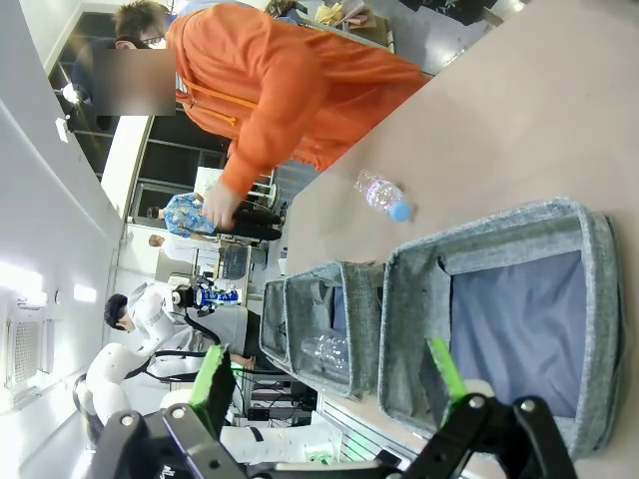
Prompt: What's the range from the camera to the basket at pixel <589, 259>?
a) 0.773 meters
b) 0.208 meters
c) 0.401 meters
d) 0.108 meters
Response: b)

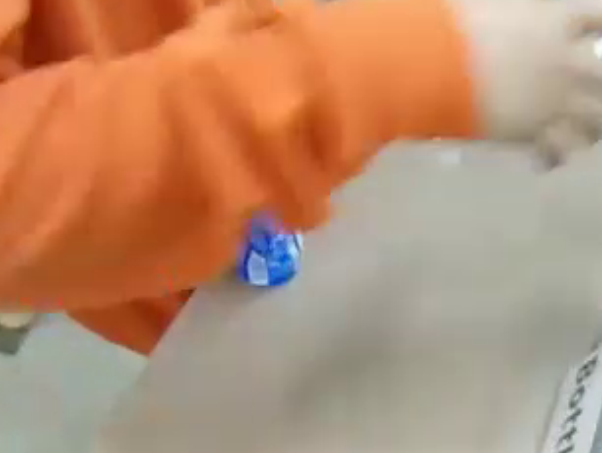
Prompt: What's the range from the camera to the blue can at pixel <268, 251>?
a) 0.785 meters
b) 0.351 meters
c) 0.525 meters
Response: c)

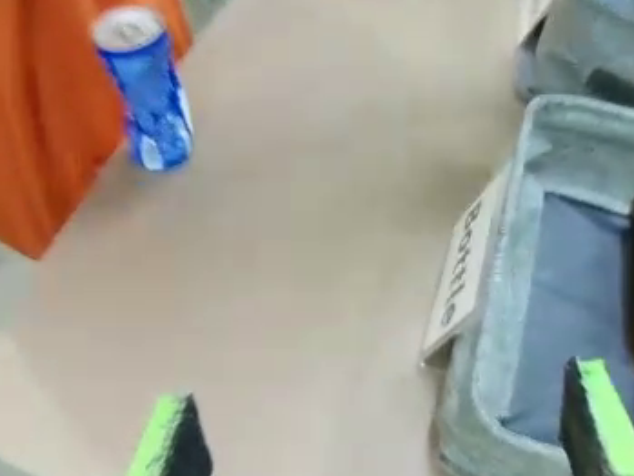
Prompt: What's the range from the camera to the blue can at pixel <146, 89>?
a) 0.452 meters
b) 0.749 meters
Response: a)

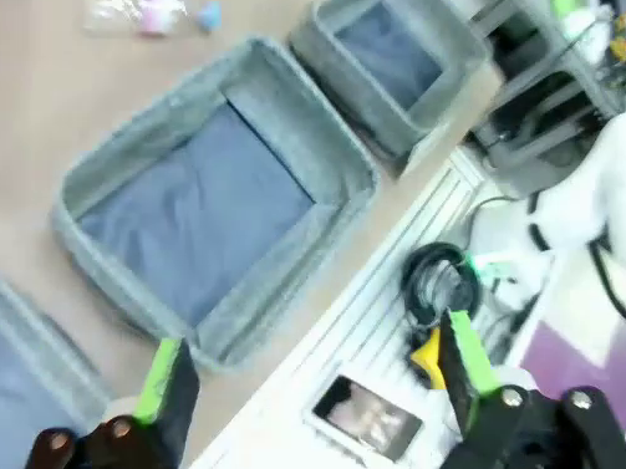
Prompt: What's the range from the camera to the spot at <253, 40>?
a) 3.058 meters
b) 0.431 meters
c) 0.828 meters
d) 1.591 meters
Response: b)

